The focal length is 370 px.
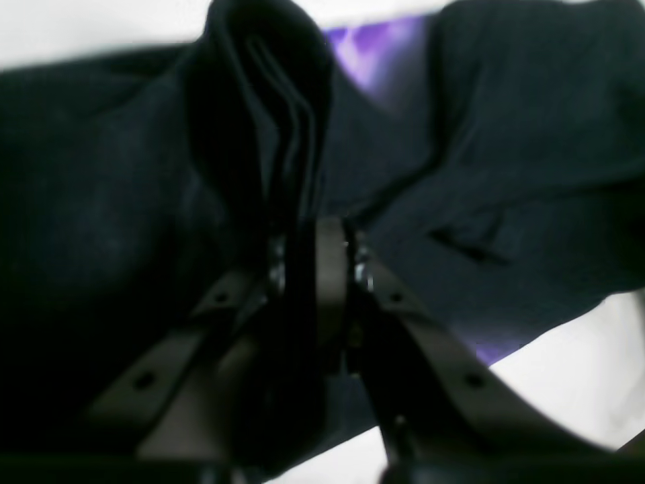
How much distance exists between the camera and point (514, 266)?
0.187m

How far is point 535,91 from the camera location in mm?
192

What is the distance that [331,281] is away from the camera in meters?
0.095

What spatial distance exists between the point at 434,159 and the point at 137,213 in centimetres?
12.3

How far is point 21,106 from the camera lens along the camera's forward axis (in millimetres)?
114

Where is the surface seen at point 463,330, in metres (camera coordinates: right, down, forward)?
(0.065, 0.041, 0.171)

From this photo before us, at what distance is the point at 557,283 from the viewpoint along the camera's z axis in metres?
0.198

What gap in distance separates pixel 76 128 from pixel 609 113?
0.871ft

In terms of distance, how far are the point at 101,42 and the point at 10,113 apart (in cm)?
4.1

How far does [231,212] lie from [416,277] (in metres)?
0.088

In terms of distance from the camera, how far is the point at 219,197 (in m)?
0.129

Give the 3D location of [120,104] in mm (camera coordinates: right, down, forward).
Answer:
(-68, -46, 121)

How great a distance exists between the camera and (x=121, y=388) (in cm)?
6.0

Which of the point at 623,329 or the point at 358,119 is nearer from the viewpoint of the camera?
the point at 358,119

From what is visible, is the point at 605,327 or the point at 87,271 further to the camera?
the point at 605,327

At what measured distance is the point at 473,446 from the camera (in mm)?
53

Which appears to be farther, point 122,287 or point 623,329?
point 623,329

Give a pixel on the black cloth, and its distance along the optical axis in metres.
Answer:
(264,101), 0.122 metres
